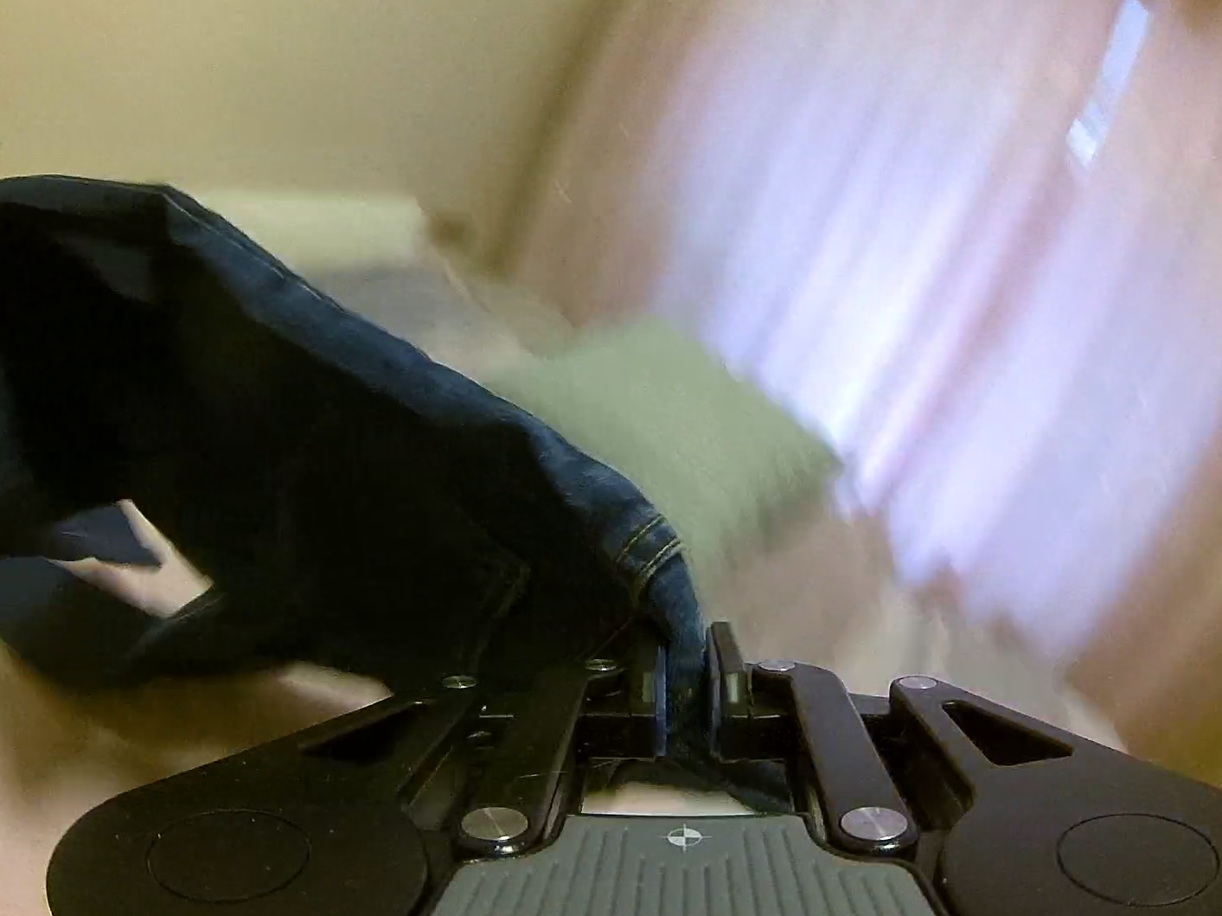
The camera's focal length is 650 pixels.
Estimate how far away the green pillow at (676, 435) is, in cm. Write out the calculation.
Actual span ≈ 32.3 cm
Edges: (580, 342), (773, 529)
Span in pixels = √((773 − 580)² + (529 − 342)²) = 269 px
Distance from the camera = focal length × actual span / span in pixels = 650 × 32.3 / 269 = 78.0 cm
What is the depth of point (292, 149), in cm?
116.5
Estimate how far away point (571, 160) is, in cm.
161.3
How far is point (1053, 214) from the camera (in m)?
1.143
